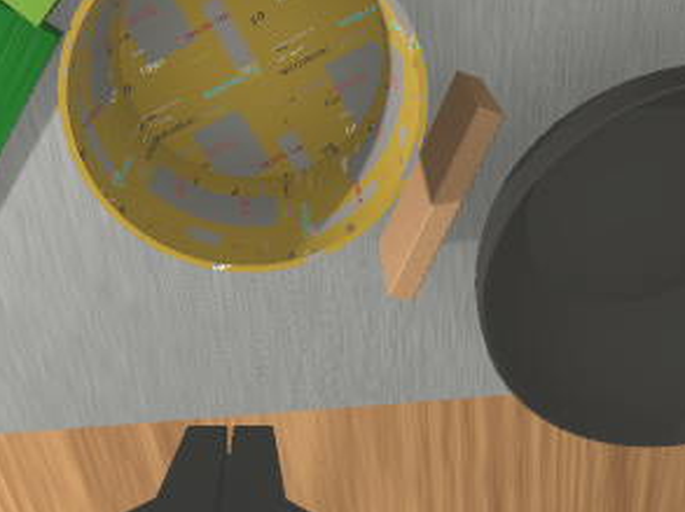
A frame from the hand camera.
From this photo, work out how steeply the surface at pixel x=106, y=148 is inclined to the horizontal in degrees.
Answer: 86 degrees
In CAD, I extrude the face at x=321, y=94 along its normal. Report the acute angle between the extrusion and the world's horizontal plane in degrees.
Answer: 90 degrees
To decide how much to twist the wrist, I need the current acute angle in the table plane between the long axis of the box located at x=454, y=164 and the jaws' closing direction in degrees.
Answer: 71 degrees
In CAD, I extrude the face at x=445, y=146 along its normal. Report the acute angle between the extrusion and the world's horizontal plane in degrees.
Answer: 1 degree
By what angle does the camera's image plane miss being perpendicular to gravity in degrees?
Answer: 30 degrees
